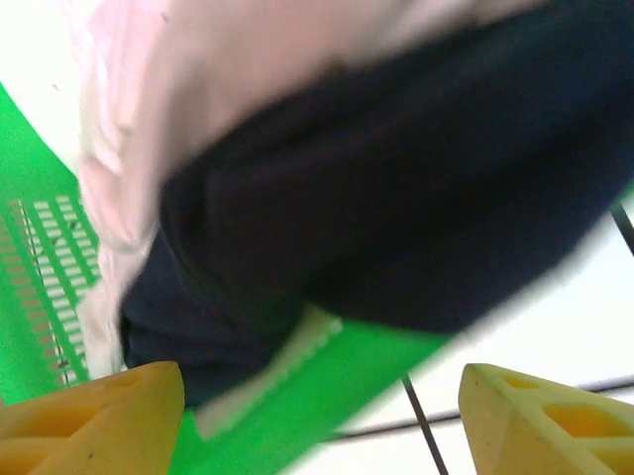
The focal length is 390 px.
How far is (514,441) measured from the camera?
2.77 inches

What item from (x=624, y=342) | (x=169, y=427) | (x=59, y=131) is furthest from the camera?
(x=59, y=131)

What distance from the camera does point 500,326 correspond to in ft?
0.51

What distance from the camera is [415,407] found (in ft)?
0.57

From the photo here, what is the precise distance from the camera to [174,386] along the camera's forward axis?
0.09 metres

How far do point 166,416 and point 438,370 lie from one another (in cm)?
12.1

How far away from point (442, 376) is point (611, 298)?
0.230 feet

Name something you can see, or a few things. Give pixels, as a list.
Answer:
- dark navy t-shirt (396, 198)

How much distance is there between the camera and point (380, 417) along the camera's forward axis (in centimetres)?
18.4

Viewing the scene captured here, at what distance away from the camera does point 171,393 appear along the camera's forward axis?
0.09 m

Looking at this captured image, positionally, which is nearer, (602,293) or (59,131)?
(602,293)

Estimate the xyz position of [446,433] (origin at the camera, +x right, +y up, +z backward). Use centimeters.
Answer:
(5.7, -8.4, -16.8)

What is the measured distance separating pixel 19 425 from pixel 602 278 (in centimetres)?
16.8

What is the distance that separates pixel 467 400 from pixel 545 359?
3.05 inches

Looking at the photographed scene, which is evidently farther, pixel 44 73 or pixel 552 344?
pixel 44 73

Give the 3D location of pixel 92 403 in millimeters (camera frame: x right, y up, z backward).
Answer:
(-41, -30, -71)

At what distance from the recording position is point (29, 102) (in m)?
0.24

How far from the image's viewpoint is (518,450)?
0.07m
